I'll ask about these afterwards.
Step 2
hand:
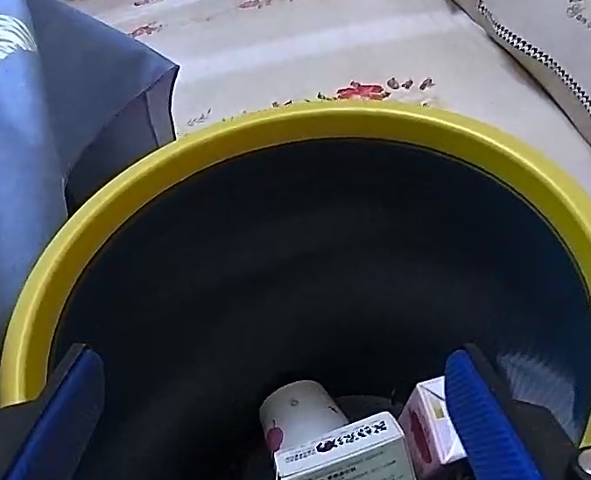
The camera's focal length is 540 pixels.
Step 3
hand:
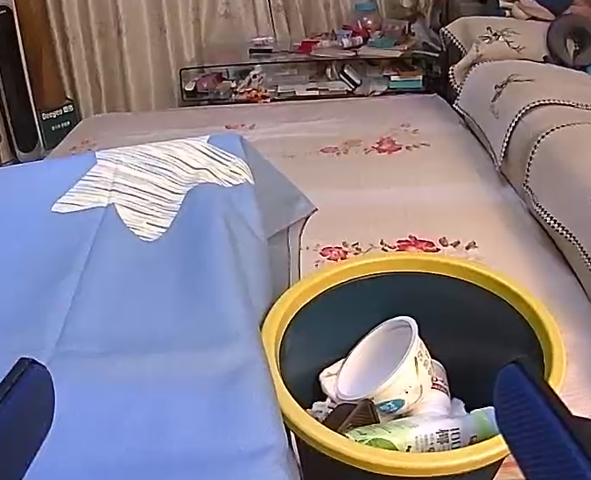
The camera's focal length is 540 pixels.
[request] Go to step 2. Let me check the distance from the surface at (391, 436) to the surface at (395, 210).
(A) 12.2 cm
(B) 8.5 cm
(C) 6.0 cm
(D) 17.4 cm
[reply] A
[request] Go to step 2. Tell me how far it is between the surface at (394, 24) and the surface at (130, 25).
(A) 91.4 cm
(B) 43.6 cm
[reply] A
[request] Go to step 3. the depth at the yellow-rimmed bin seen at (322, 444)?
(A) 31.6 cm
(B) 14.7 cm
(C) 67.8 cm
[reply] A
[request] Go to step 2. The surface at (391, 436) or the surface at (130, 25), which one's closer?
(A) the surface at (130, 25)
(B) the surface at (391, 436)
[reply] B
